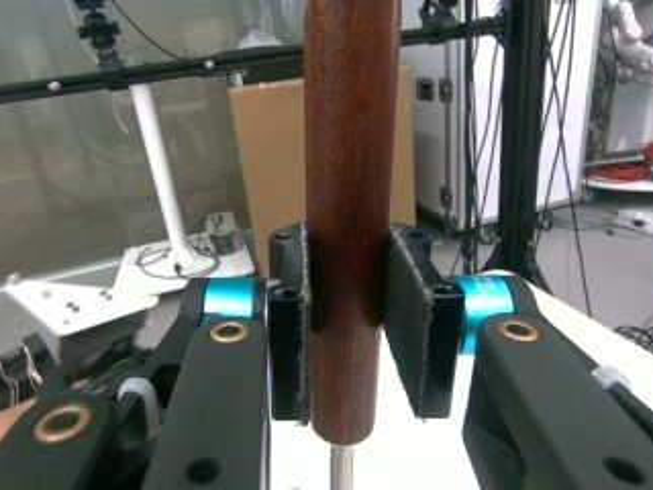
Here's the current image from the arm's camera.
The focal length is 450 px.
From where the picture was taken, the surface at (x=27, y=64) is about 2.04 metres away.
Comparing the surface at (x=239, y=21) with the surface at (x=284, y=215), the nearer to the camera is the surface at (x=284, y=215).
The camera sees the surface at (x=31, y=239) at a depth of 2.30 metres.
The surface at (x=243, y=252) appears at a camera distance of 2.21 metres.
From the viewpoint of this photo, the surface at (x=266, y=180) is 1.90 metres away.
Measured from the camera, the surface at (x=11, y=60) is 2.02 metres away.
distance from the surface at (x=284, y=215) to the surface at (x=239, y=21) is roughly 1.11 metres
